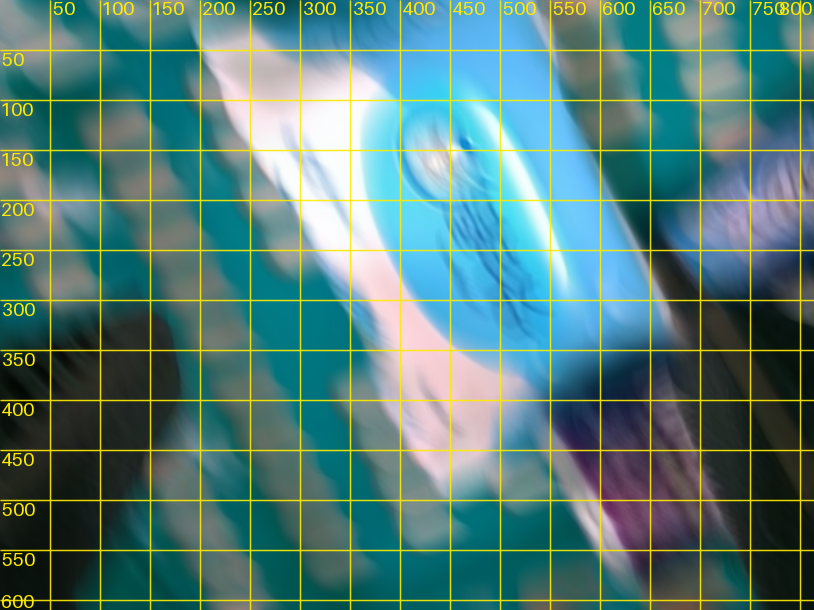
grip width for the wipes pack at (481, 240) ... 3 in.
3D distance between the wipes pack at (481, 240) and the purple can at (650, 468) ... 3 in.
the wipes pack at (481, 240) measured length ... 5 in.
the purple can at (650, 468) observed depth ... 7 in.
